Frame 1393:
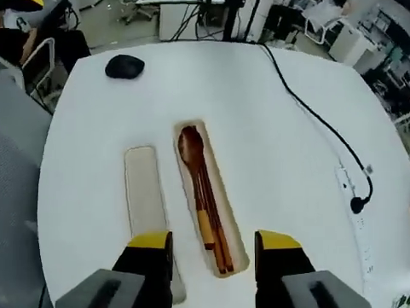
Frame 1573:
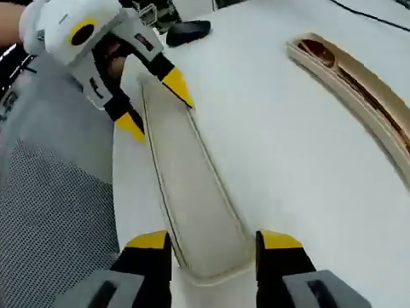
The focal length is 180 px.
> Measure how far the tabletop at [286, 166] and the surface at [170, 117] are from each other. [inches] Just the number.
5.4
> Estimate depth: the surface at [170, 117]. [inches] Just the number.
8.0
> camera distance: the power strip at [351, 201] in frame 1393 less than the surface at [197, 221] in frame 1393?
no
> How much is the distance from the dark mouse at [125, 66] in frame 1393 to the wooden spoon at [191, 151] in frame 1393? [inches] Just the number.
10.1
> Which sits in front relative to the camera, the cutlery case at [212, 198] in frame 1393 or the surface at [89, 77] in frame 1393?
cutlery case at [212, 198] in frame 1393
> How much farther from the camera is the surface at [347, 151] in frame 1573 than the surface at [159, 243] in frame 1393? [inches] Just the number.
1.1
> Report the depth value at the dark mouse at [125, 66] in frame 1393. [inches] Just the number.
13.4
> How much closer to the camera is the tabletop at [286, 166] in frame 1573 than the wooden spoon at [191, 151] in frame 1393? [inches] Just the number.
5.2
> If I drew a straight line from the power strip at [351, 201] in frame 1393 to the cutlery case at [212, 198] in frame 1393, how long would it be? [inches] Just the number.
11.8
